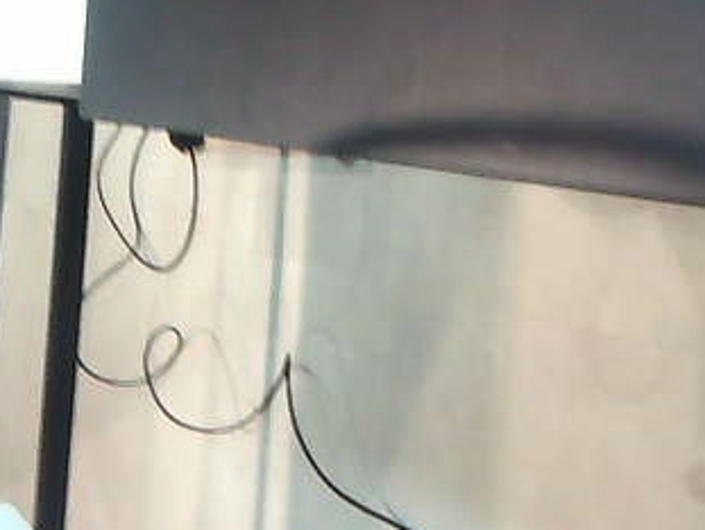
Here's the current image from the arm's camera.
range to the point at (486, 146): 16.3 cm
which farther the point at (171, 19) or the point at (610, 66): The point at (171, 19)
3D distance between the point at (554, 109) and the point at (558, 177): 1.0 cm
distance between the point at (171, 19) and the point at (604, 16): 14.3 cm
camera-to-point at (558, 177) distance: 15.1 cm
